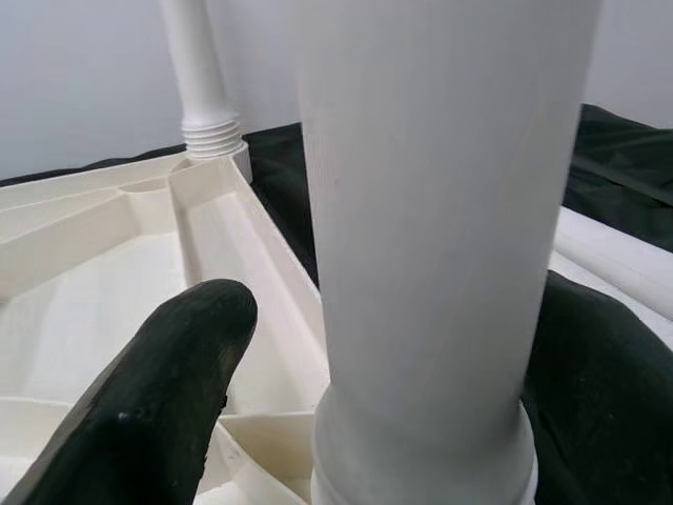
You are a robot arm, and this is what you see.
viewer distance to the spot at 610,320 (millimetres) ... 69
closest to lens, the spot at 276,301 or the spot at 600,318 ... spot at 600,318
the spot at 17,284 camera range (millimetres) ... 271
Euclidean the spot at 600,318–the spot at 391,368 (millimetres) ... 37
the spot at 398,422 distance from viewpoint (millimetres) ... 65
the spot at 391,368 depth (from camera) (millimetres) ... 61
